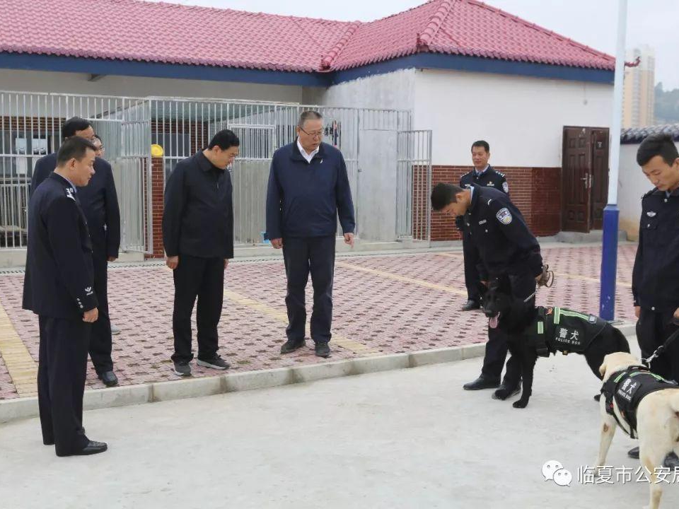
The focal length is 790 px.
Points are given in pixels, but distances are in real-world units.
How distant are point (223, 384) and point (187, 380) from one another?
0.95 feet

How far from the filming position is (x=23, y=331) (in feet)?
26.2

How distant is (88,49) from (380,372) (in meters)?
12.9

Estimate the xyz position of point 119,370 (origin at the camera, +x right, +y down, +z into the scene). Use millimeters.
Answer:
(-1800, 950, 6436)

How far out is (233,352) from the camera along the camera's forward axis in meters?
7.18

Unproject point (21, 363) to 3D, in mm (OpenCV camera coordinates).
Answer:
(-2685, 923, 6649)

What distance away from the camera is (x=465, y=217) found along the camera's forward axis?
594 centimetres

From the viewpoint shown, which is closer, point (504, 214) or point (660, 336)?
point (660, 336)

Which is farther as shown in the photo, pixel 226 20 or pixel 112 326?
pixel 226 20

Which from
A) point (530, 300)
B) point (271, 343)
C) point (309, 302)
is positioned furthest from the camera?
point (309, 302)

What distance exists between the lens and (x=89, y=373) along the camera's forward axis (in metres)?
6.33

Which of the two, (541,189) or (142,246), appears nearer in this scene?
(142,246)

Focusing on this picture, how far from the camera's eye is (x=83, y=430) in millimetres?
4762

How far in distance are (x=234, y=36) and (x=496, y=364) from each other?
15648 millimetres

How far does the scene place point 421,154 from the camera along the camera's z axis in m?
16.8

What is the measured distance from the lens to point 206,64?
18103 millimetres

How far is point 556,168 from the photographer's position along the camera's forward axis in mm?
18647

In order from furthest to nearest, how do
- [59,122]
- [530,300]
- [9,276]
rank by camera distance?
[59,122], [9,276], [530,300]

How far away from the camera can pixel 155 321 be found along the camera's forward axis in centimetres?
863

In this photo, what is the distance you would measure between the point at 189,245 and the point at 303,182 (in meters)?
1.30

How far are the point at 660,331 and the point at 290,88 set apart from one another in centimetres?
1637

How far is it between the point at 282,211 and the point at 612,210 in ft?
12.2

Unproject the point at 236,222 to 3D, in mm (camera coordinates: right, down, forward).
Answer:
(-1994, -623, 15283)
